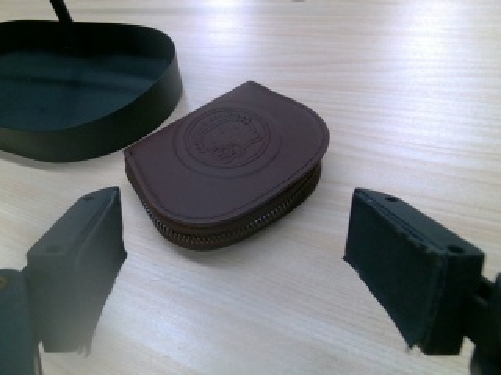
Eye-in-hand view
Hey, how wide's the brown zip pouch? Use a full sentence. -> Side to side, the width of the brown zip pouch is about 10.8 cm.
